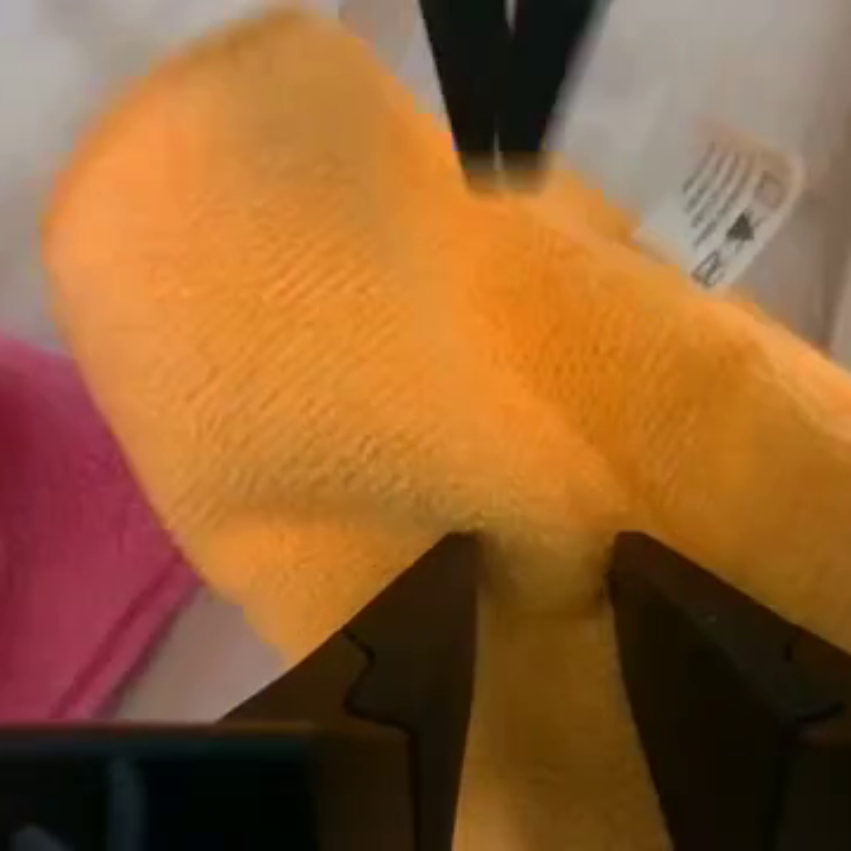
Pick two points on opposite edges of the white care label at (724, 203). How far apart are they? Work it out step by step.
Physical size ≈ 2.3 cm
Edge pixels: (687, 176), (770, 238)
Apparent size = √((770 − 687)² + (238 − 176)²) = 104 px
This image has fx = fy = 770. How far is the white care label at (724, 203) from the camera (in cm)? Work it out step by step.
Depth = focal length × physical size / apparent size = 770 × 2.3 / 104 = 17.0 cm
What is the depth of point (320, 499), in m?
0.113
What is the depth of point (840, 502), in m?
0.099
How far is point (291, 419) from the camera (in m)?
0.112
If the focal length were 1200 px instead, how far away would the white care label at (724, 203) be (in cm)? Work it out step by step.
Depth = focal length × physical size / apparent size = 1200 × 2.3 / 104 = 26.5 cm
